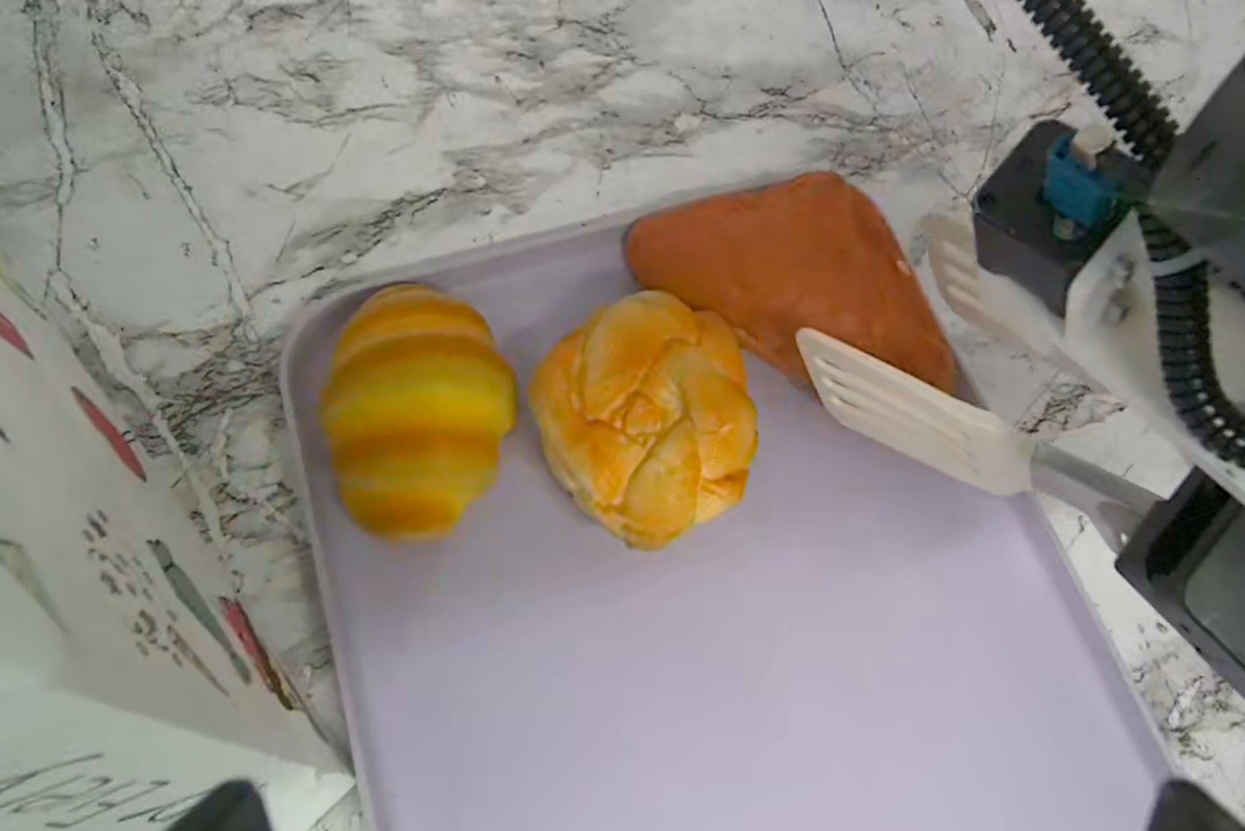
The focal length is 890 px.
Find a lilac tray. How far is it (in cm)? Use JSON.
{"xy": [762, 777], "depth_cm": 30.9}
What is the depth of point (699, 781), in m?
0.305
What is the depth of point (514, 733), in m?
0.302
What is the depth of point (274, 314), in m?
0.359
